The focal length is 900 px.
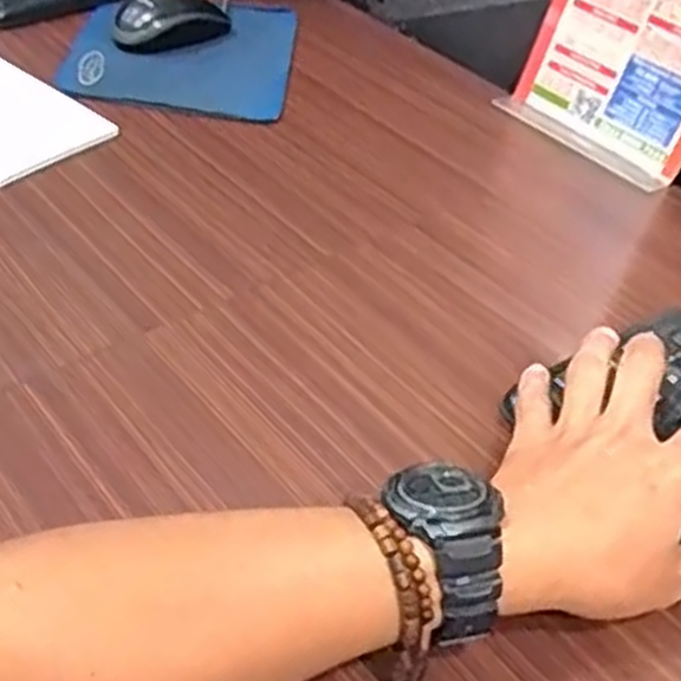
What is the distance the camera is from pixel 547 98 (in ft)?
2.486

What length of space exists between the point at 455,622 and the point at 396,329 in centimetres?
23.6

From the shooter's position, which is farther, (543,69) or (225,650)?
(543,69)

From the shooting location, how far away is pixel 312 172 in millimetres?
646

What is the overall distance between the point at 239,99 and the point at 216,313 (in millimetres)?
287

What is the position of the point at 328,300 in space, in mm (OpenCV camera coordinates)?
(-9, -23, 543)

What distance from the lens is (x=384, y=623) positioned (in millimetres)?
323

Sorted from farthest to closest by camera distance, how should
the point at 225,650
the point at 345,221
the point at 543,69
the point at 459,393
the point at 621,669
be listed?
the point at 543,69, the point at 345,221, the point at 459,393, the point at 621,669, the point at 225,650

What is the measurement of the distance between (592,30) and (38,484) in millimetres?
544

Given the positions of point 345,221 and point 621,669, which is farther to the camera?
point 345,221

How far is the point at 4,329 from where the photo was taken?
1.532 feet

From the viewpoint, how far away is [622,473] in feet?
1.269

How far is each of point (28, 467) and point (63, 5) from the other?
1.689 feet

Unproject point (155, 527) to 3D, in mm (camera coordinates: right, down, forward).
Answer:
(-67, 68, 318)

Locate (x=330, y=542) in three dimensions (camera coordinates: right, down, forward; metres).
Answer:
(-0.005, 0.072, 0.321)

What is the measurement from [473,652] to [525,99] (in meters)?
0.521

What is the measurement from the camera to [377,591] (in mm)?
319

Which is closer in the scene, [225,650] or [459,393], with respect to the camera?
[225,650]

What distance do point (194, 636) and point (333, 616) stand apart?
50mm

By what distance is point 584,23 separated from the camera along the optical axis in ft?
2.370

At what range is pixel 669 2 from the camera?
0.677 m

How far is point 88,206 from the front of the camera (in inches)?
22.69

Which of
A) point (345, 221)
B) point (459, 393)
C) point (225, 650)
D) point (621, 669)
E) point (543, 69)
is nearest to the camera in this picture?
point (225, 650)
